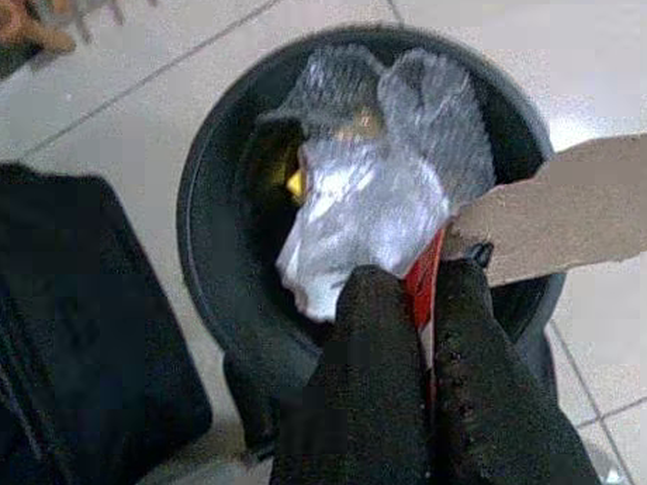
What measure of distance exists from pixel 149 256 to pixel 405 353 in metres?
0.655

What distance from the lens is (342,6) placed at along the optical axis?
2.036ft

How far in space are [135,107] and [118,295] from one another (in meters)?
0.229

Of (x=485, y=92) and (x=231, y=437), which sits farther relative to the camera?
(x=231, y=437)

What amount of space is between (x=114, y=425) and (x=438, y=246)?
50.1 cm

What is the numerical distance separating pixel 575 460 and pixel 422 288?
0.034 m

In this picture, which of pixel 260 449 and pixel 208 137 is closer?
pixel 208 137

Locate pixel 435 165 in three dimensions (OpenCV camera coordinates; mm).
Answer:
(78, -53, 389)

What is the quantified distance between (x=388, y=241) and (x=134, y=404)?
29.8cm

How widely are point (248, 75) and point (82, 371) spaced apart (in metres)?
0.302

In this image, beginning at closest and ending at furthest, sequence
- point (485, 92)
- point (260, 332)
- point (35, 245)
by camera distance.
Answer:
point (485, 92), point (260, 332), point (35, 245)

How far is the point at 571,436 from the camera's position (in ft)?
0.201

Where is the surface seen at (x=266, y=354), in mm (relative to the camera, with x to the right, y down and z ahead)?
(-40, 81, 410)

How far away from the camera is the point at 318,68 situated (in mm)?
367

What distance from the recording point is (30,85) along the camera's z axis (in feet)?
2.324

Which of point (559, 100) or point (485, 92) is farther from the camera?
point (559, 100)

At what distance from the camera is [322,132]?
40.9cm

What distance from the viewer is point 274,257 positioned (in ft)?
1.652

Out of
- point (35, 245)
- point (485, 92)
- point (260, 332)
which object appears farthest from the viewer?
point (35, 245)

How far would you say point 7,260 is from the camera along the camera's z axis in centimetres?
48.9

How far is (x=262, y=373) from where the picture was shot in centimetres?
38.5

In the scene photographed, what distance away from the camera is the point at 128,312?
1.958ft

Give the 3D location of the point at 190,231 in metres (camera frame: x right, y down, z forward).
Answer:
(-0.089, -0.007, 0.394)
